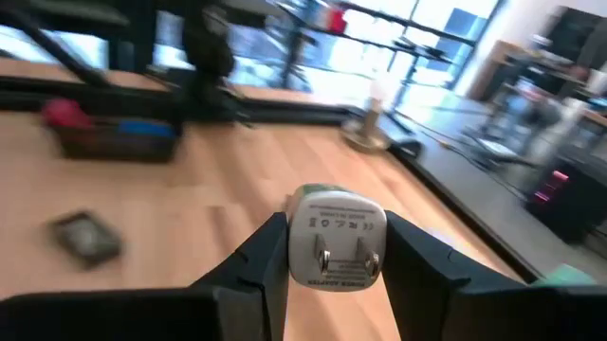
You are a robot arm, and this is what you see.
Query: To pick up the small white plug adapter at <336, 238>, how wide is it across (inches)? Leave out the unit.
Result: 1.1
